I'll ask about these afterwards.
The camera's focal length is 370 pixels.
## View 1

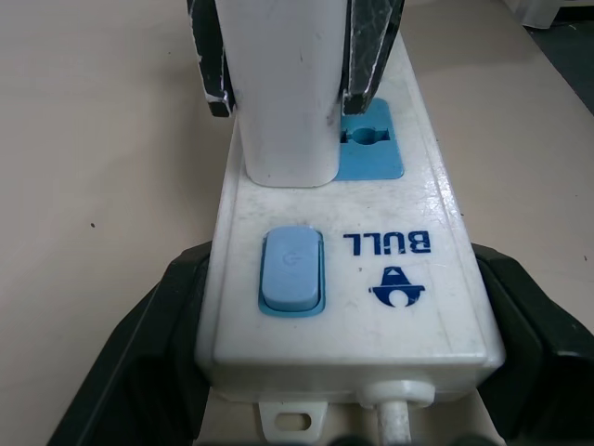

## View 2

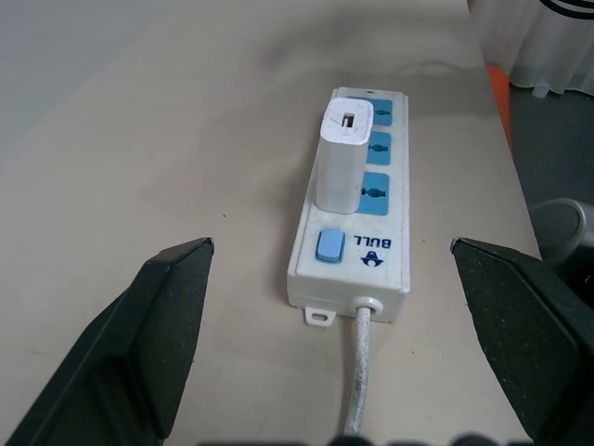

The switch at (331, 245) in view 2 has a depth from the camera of 18.1 cm.
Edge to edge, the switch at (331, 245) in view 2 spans 1.3 cm.
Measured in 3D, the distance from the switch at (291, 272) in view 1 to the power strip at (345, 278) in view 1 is 1.1 cm.
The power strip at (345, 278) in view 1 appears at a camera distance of 7.4 cm.
